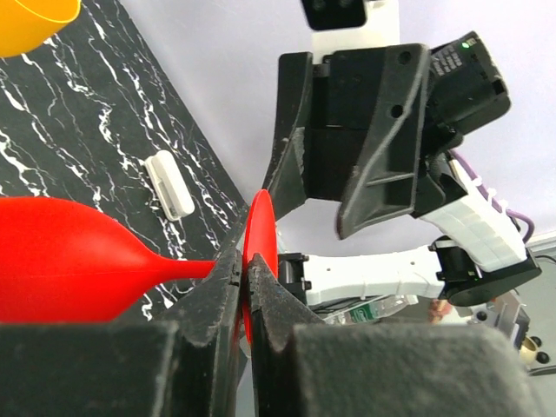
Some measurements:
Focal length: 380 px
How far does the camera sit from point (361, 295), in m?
Approximately 0.568 m
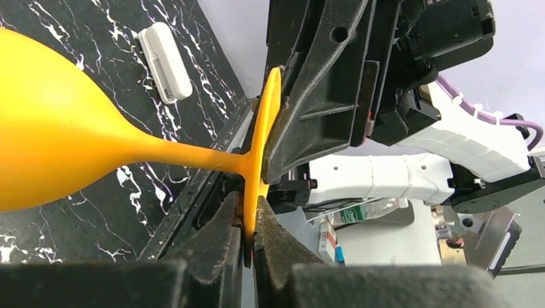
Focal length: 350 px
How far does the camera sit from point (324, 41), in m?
Approximately 0.174 m
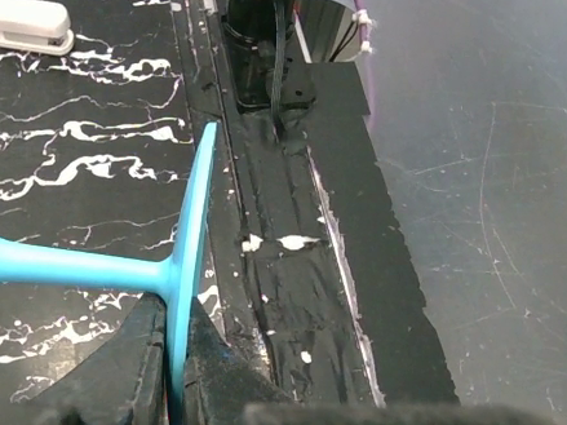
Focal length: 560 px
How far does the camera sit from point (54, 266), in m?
Approximately 0.126 m
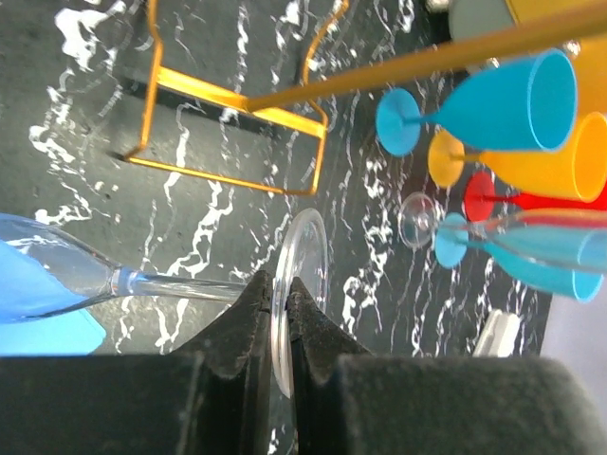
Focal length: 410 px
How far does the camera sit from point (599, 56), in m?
Approximately 0.408 m
